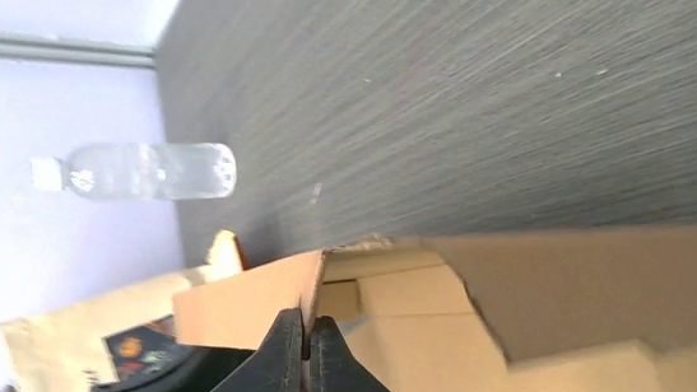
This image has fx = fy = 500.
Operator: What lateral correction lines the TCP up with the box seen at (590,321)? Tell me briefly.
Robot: About 2.9 in right.
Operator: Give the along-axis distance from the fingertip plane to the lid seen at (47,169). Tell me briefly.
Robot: The lid seen at (47,169) is 11.9 in ahead.
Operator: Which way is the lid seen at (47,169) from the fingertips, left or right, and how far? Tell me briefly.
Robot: From here, 10.4 in left.
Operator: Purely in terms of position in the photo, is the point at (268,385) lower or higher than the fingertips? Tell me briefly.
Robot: In the photo, the point at (268,385) appears lower than the fingertips.
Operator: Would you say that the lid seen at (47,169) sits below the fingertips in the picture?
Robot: No.
